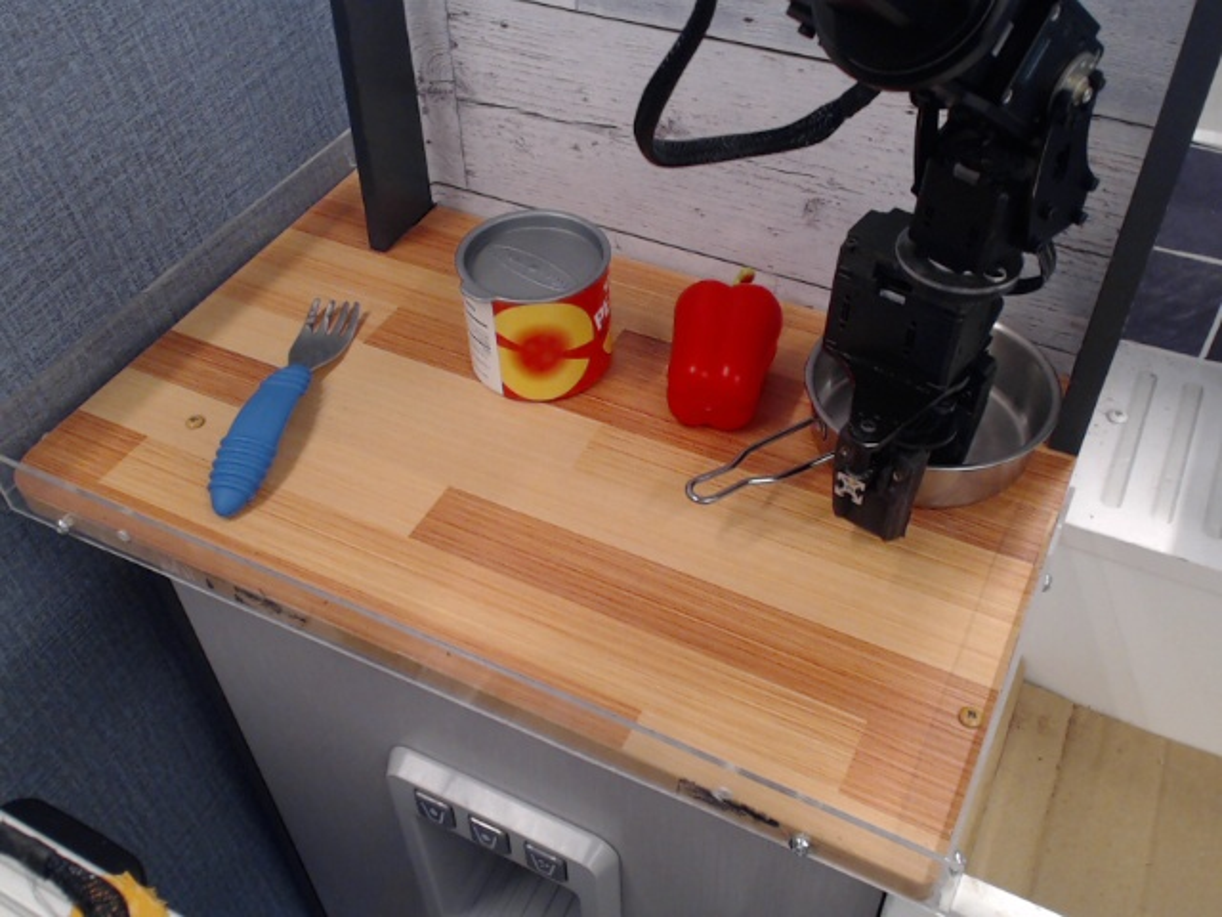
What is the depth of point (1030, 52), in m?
0.30
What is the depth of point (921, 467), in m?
0.40
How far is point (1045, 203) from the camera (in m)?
0.34
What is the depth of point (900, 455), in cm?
39.1
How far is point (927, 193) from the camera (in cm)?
35.8
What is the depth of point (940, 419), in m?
0.44
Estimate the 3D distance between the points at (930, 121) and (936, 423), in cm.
13.2
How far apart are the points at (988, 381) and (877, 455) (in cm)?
6.3
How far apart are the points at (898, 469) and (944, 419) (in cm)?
6.2
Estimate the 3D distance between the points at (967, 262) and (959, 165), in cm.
3.1
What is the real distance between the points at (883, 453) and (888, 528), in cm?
3.5
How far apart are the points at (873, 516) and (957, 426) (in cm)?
5.1
